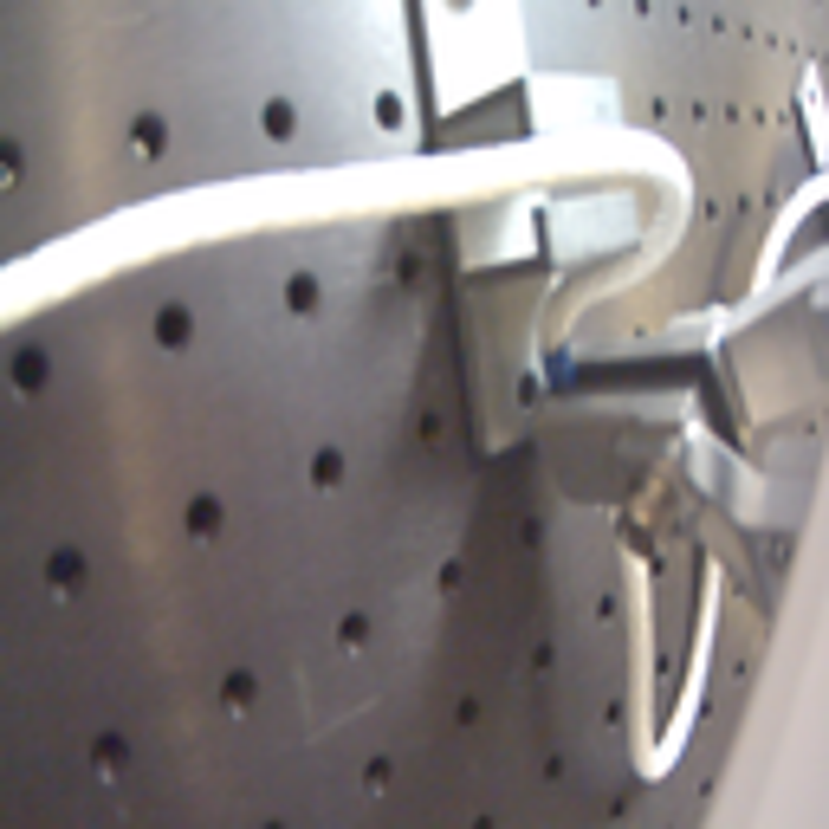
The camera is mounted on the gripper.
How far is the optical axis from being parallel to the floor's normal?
around 36 degrees
